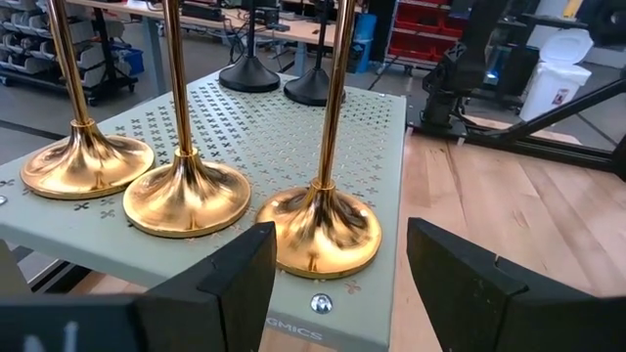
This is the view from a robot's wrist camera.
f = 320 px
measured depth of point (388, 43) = 420.2 cm.
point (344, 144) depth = 25.9 cm.
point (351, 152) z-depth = 24.9 cm.
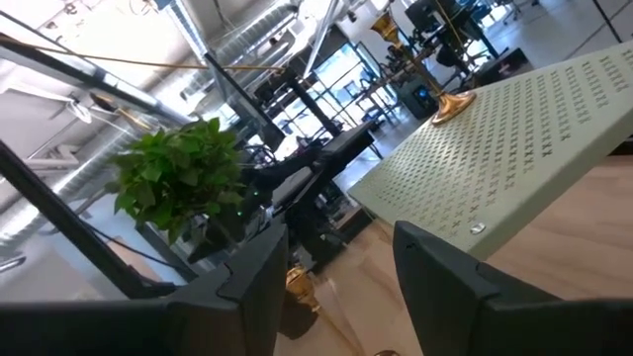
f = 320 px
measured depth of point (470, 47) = 394.5 cm.
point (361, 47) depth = 487.2 cm.
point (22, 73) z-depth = 274.8 cm.
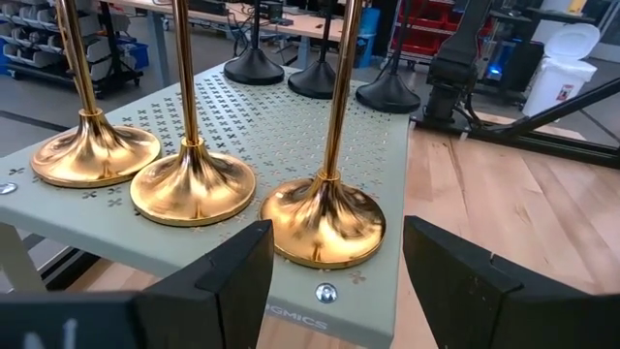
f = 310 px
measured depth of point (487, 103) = 351.0 cm.
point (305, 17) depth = 219.9 cm.
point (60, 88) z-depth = 257.3 cm.
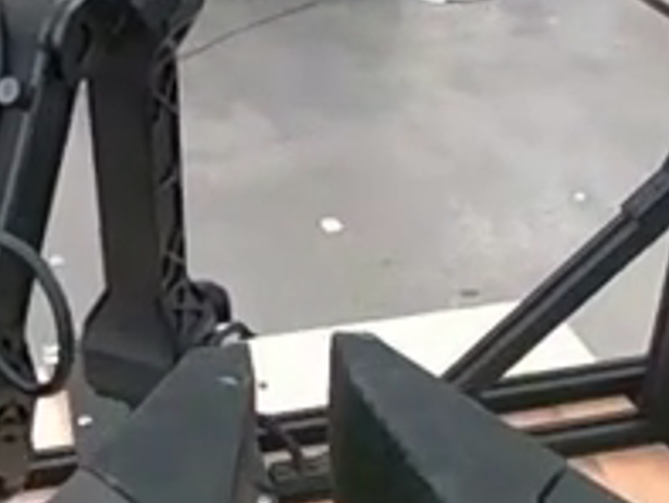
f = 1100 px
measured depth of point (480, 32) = 380.2 cm.
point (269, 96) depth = 331.4 cm.
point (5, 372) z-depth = 47.9 cm.
